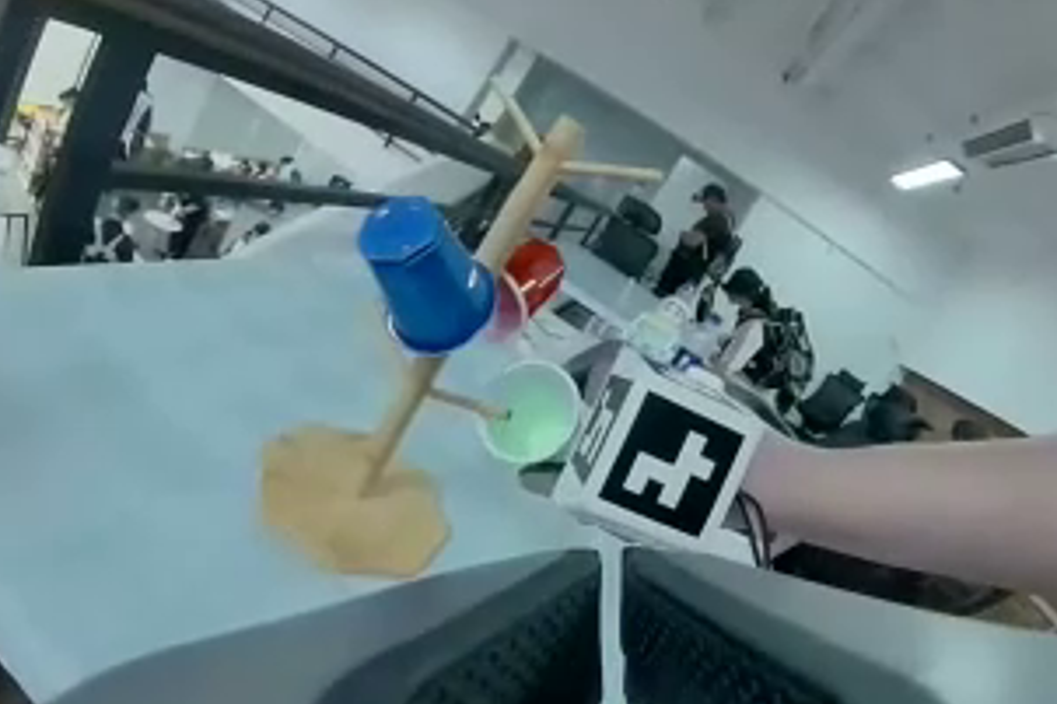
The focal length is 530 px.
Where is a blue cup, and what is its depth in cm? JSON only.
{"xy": [428, 278], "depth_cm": 28.0}
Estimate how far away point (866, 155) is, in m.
5.582
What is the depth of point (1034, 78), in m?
3.053
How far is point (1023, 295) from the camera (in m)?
4.328
